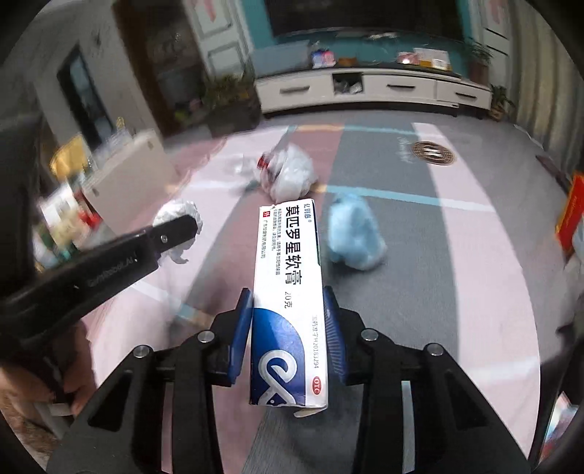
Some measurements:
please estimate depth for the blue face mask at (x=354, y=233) Roughly 18.1 centimetres from the viewpoint.
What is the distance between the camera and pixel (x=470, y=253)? I'd estimate 18.7 centimetres.
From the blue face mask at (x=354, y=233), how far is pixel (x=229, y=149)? About 38.4 centimetres, straight-line.
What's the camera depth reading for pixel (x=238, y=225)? The depth is 28.9 centimetres.
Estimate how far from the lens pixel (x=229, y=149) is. Around 45.9 centimetres.
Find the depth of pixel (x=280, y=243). Pixel (x=280, y=243) sits about 13.6 centimetres away.
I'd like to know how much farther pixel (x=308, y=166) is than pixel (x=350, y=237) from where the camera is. That's about 9.8 centimetres.
